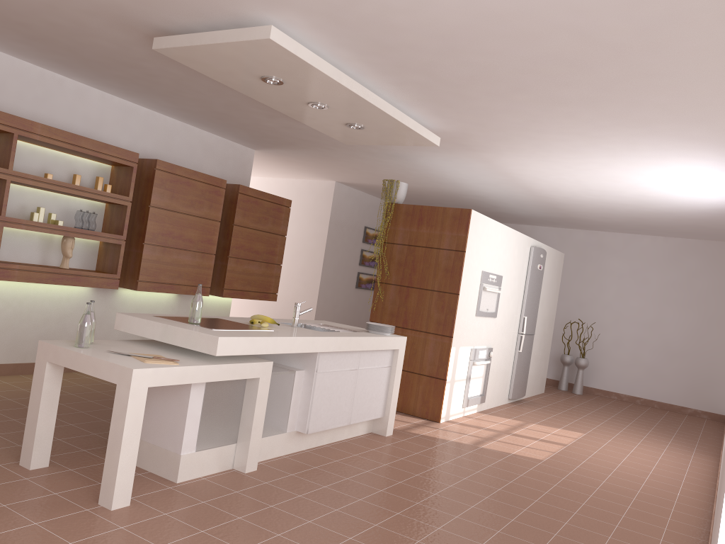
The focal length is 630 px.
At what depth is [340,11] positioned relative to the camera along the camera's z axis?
3.11 meters

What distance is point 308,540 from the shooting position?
9.29ft

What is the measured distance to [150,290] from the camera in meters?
5.76

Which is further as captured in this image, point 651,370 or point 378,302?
point 651,370

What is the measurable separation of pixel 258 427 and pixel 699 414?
752 cm

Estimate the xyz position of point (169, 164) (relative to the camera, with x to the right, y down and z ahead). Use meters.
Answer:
(-1.77, -0.99, 5.77)

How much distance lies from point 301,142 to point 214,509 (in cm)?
419

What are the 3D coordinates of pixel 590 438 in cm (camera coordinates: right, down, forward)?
(223, 163, 613)

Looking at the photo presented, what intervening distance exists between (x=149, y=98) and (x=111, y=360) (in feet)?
10.8

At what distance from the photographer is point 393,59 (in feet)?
12.0

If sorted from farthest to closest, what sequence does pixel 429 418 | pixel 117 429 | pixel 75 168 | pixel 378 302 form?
pixel 378 302 → pixel 429 418 → pixel 75 168 → pixel 117 429

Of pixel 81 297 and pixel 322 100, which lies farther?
pixel 81 297

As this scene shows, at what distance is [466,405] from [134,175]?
12.5 feet

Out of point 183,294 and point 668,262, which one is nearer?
point 183,294

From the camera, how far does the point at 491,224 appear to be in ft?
20.7

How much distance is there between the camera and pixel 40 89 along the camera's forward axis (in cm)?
504

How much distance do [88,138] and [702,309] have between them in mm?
8199

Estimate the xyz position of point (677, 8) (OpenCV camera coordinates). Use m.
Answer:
(1.30, -1.08, 2.59)

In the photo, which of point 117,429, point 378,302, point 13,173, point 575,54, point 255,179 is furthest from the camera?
point 255,179

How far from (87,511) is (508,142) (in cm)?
400

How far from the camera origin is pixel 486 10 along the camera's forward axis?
9.38ft

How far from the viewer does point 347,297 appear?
936 cm

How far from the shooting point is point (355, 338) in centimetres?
439
